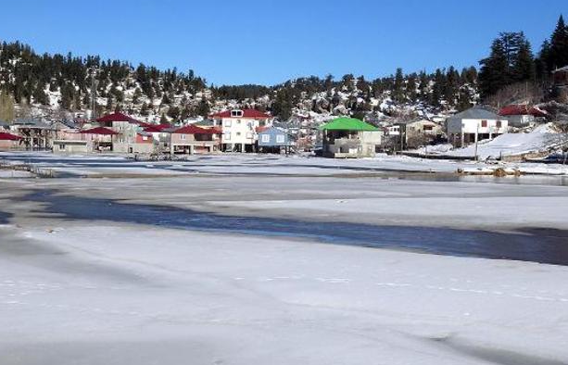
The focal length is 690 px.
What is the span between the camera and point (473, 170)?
60.0 meters

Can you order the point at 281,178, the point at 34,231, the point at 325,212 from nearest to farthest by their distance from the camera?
1. the point at 34,231
2. the point at 325,212
3. the point at 281,178

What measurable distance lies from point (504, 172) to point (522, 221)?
36149 mm

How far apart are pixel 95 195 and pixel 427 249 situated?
66.1 feet

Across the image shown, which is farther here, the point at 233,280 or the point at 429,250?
the point at 429,250

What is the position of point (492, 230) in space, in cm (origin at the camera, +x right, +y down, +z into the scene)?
(624, 143, 2044)

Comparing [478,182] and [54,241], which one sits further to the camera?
[478,182]

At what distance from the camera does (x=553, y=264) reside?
14250mm

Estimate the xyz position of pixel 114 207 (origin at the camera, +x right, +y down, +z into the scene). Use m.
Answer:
(-6.66, 0.96, 27.19)

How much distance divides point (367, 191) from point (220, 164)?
1464 inches

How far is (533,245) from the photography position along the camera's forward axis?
17.3m

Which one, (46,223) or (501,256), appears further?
(46,223)

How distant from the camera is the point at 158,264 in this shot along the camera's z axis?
13.9m

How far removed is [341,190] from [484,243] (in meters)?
19.3

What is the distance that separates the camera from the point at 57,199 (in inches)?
1191

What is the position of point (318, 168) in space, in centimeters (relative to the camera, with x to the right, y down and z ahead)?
(326, -137, 6518)

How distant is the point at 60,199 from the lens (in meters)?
30.3

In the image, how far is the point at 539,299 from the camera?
419 inches

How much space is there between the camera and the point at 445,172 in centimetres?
5909

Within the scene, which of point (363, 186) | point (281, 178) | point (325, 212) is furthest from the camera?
point (281, 178)

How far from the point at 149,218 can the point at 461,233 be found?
10.3 m

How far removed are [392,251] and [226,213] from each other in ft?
33.6

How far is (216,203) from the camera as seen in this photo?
2912 centimetres
